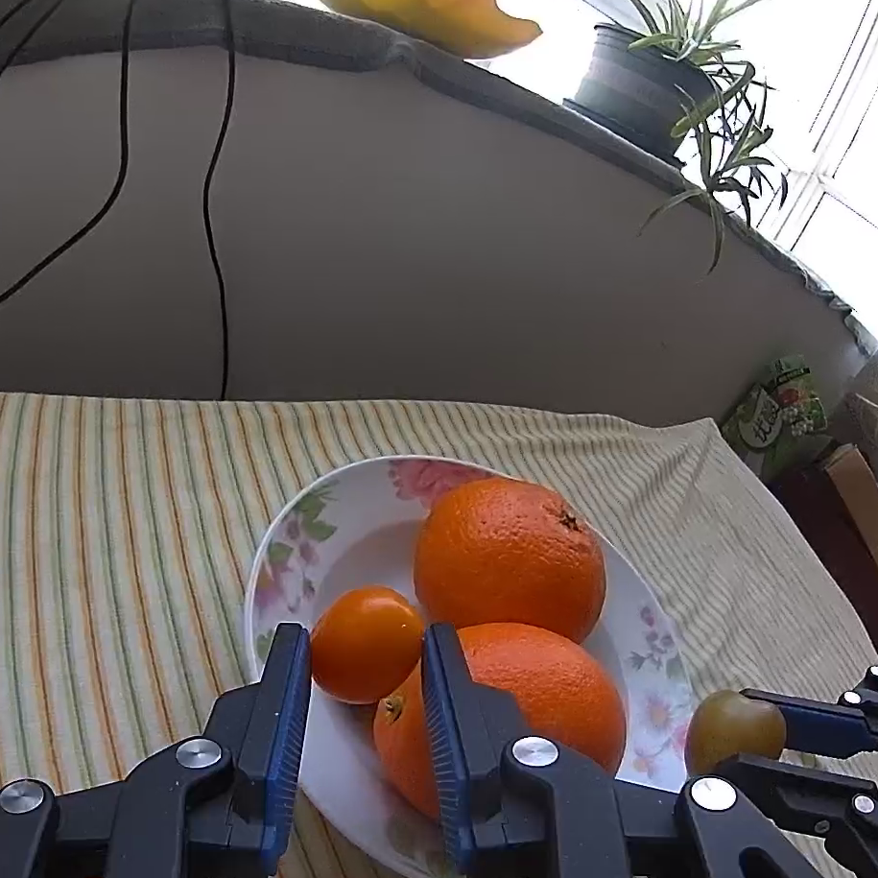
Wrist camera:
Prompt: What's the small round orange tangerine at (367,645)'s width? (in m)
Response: Around 0.026 meters across.

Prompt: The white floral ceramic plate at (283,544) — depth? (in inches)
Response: 7.5 inches, roughly.

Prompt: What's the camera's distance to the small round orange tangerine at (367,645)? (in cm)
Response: 11.4 centimeters.

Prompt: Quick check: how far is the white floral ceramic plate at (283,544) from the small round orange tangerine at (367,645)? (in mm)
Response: Around 83 millimeters, point to point.

